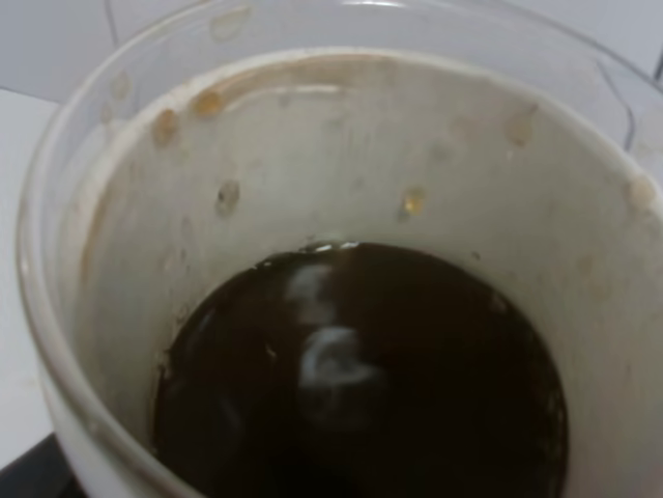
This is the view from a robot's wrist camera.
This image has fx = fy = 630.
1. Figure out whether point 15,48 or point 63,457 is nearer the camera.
Point 63,457
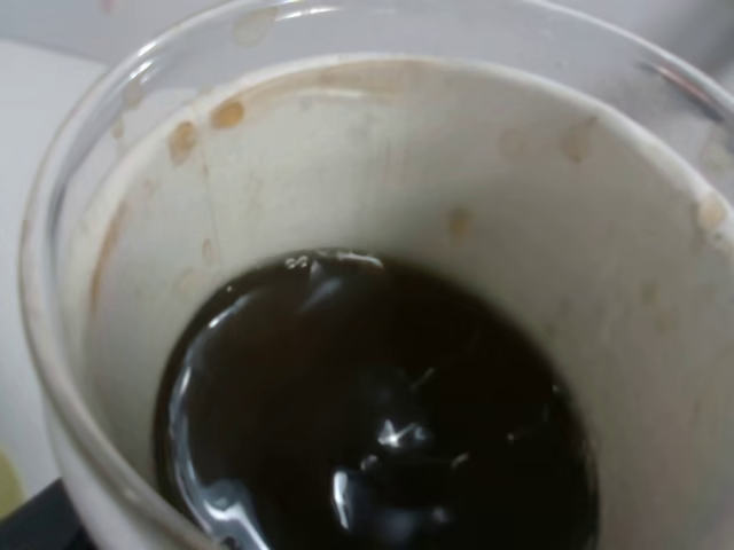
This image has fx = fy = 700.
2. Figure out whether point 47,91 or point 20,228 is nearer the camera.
Point 20,228
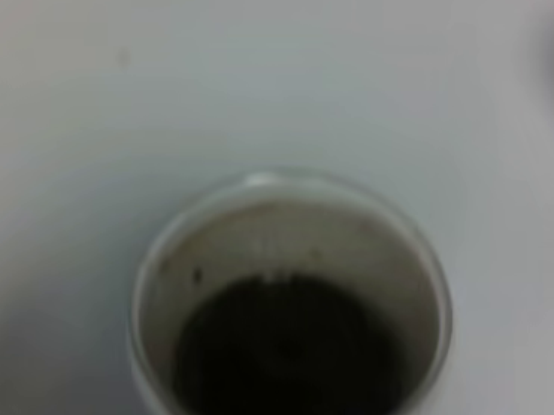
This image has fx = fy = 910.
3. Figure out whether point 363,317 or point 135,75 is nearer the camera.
Point 363,317
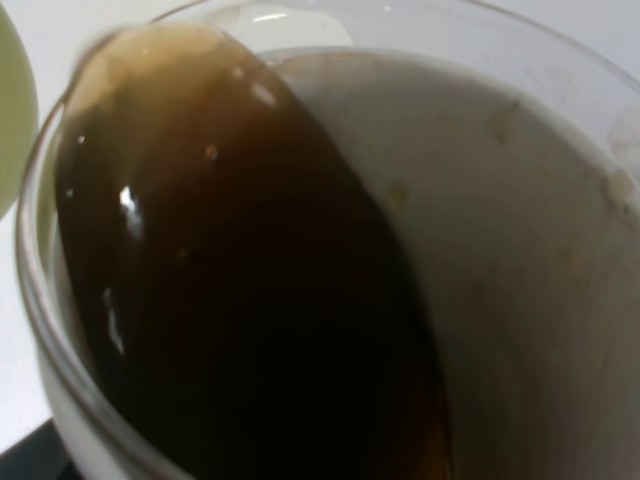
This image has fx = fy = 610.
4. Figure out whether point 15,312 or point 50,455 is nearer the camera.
Point 50,455
